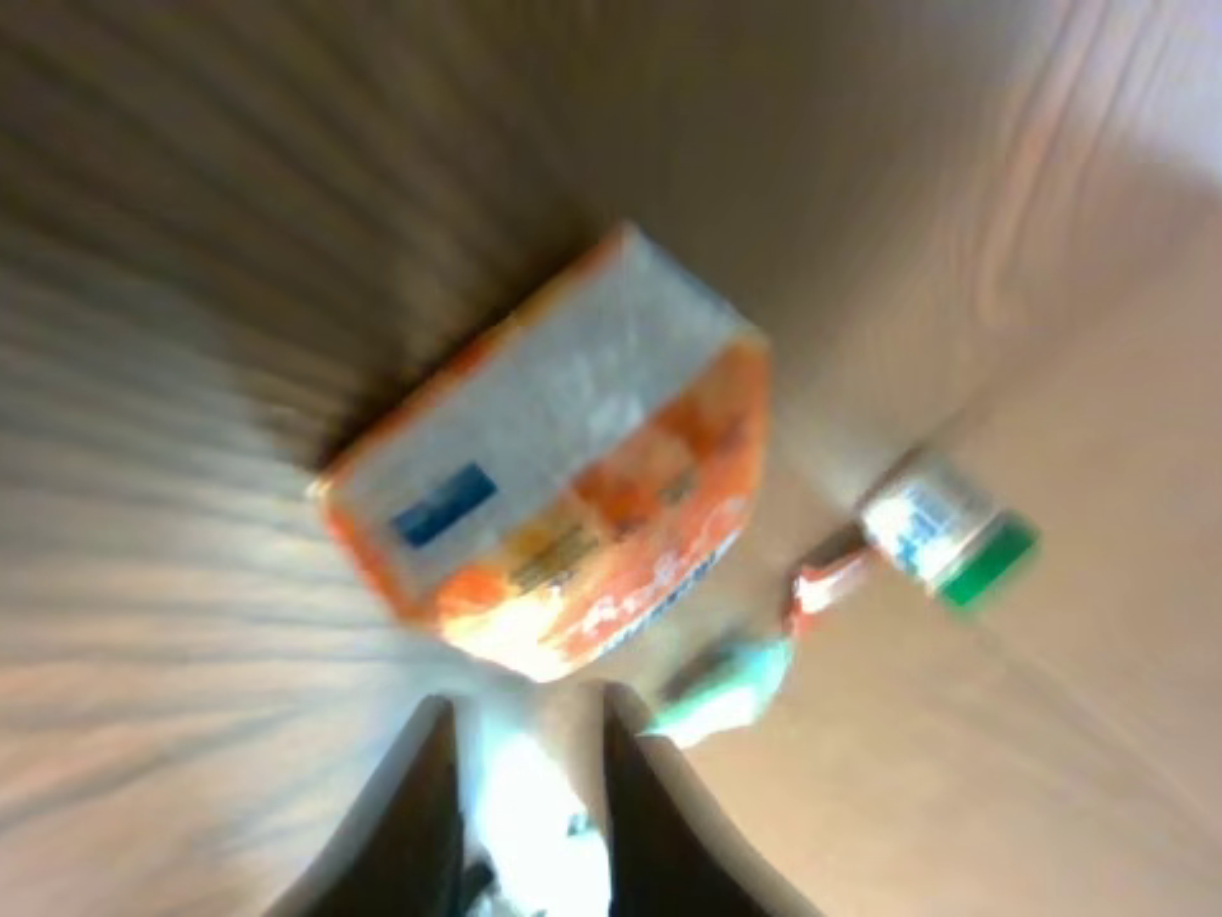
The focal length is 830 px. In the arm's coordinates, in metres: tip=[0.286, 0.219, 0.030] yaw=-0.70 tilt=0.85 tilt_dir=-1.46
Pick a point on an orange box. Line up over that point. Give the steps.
Orange box: at (535, 500)
Spot straight below the gripper: (319, 519)
Offset right in the picture ≈ 0.018 m
Offset up in the picture ≈ 0.017 m
Picture right, in the arm's axes = (cos(yaw), sin(yaw)) = (cos(-0.70), sin(-0.70)) = (0.765, -0.644)
Picture up, in the arm's axes = (-sin(yaw), cos(yaw)) = (0.644, 0.765)
Move = offset right × picture right + offset up × picture up = 0.018 × (0.765, -0.644) + 0.017 × (0.644, 0.765) = (0.025, 0.001) m
Target = tip + move = (0.286, 0.219) + (0.025, 0.001) = (0.311, 0.220) m
Distance to move = √(0.025² + 0.001²) = 0.025 m
Lined up before the move (within 0.02 m)? 0.025 ≥ 0.02, so no
